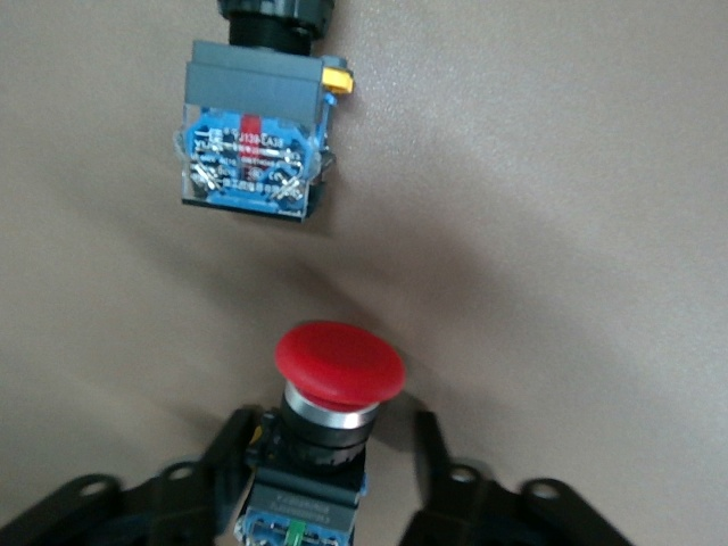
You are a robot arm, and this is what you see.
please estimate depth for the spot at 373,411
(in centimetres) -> Roughly 12.8 cm.
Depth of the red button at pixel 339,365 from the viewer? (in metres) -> Approximately 0.122 m.
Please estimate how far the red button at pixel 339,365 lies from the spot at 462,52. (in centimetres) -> I'd say 9.6 cm.
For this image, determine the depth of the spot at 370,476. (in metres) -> 0.161 m.
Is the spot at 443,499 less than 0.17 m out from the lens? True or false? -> True.
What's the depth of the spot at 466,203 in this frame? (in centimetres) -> It's 13.7 cm away.
